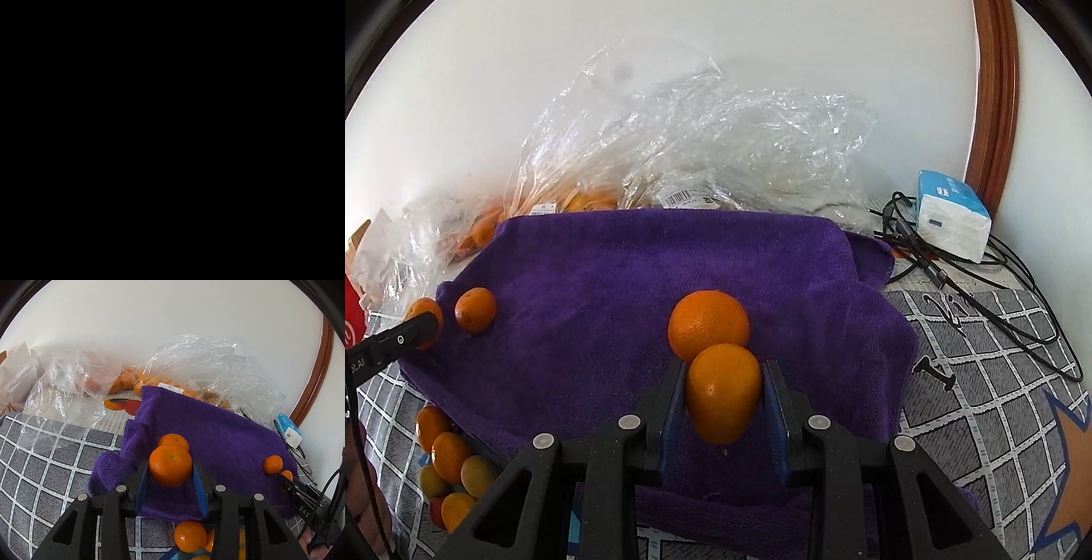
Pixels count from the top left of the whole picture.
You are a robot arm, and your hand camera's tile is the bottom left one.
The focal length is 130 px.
Measured point to point, the mandarin near (170, 465) and the purple towel near (215, 431) are 17.6 cm apart.
Side to side, the width of the mandarin near (170, 465) is about 3.7 cm.
In terms of distance to the camera, between the mandarin near (170, 465) and the purple towel near (215, 431) the larger belongs to the purple towel.
